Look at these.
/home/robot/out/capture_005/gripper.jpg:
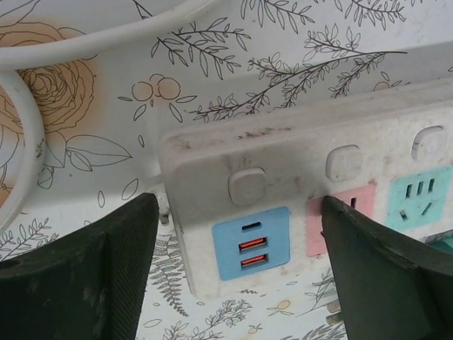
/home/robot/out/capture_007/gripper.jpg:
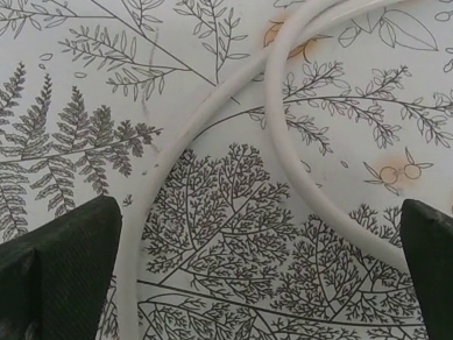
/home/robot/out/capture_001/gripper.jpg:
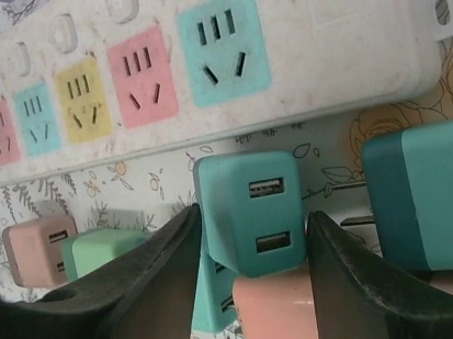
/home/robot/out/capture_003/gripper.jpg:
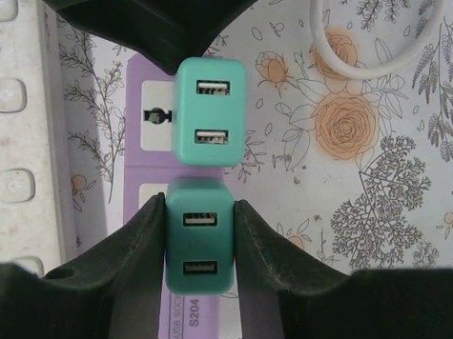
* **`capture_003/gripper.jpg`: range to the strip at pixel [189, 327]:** 18.8 cm
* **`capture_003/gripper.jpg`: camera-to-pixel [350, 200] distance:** 23.1 cm
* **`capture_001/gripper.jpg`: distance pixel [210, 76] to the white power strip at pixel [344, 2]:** 5.3 cm
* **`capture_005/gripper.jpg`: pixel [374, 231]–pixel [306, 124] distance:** 5.1 cm
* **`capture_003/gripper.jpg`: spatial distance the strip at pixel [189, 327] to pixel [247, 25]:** 16.6 cm
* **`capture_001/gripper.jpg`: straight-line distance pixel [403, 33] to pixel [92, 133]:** 14.0 cm
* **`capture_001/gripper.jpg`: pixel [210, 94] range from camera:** 15.1 cm
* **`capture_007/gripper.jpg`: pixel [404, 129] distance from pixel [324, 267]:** 6.1 cm
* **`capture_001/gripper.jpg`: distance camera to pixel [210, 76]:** 15.0 cm
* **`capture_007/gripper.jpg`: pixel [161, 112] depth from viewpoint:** 18.1 cm
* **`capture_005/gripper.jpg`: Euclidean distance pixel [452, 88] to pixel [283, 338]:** 19.2 cm
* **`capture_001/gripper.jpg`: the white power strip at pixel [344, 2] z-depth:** 11.4 cm
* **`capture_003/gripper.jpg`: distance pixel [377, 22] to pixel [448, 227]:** 13.5 cm
